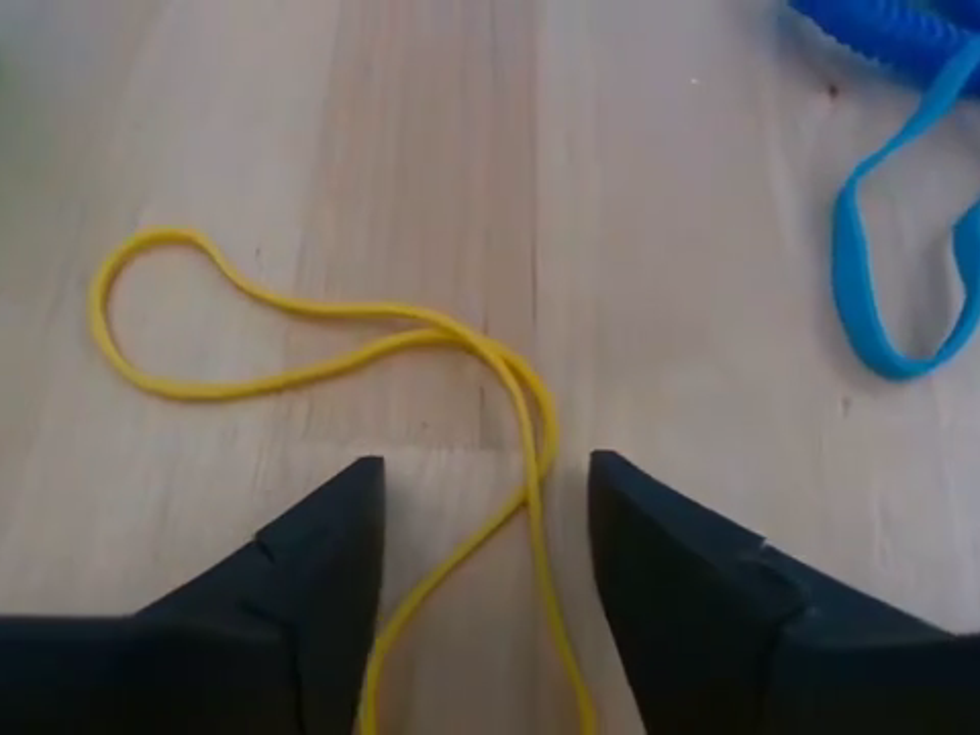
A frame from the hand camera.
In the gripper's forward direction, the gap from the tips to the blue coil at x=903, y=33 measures 4.8cm.
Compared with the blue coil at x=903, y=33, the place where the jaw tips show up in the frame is lower.
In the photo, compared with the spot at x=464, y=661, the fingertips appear higher.
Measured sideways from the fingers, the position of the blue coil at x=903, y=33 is 8.5cm right.
